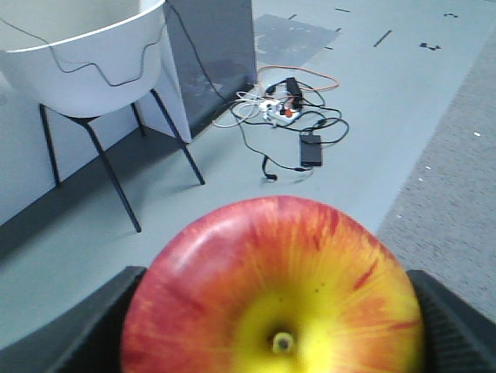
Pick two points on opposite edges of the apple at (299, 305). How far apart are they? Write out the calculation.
Physical size ≈ 6.4 cm
Endpoints: (130, 305), (418, 305)
Size in the image = 418 − 130 = 288 px
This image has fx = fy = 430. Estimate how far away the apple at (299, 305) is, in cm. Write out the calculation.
Depth = focal length × physical size ÷ size in the image = 430 × 6.4 ÷ 288 = 9.6 cm
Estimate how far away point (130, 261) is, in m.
1.600
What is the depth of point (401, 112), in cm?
223.5
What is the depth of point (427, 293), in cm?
10.0
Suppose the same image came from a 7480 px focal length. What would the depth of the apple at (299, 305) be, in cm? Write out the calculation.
Depth = focal length × physical size ÷ size in the image = 7480 × 6.4 ÷ 288 = 166.2 cm
